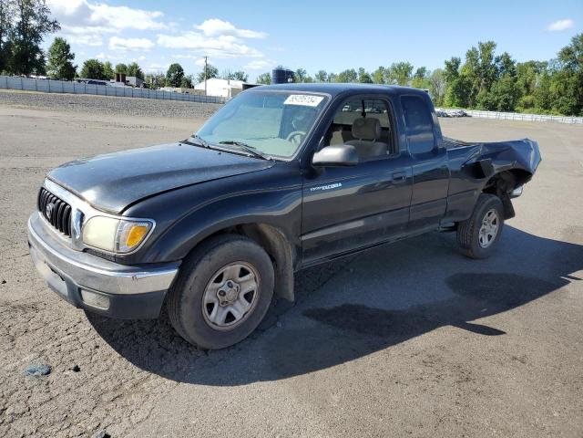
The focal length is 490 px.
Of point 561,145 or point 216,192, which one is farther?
point 561,145

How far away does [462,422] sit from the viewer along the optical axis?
2.93 m

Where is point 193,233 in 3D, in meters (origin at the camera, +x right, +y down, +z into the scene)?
(-0.63, 0.09, 3.17)

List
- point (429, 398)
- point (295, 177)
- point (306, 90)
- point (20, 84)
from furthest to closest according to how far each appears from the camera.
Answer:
point (20, 84) > point (306, 90) > point (295, 177) > point (429, 398)

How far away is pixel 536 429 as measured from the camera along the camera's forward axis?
114 inches

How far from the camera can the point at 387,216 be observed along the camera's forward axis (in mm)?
4562

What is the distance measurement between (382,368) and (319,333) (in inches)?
24.5

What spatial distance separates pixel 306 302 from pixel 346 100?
1823 millimetres

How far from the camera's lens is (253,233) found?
12.5 ft

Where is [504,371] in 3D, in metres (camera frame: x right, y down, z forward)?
(1.51, 1.08, 3.51)

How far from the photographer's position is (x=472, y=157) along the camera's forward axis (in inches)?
216

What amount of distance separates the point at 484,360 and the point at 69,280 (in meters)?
2.95

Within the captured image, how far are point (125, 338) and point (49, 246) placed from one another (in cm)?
85

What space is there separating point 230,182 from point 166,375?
136 centimetres

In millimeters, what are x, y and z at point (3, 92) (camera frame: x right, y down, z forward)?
(-23528, -10296, 40312)

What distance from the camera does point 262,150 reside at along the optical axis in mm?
4074

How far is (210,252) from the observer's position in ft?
10.8

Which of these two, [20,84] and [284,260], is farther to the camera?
[20,84]

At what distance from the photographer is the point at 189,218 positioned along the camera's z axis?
10.4ft

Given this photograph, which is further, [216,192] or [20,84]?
[20,84]

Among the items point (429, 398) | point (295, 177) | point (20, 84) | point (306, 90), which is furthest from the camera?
point (20, 84)

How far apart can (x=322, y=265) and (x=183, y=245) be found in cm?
245

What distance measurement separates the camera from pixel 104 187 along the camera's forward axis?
3.27 meters
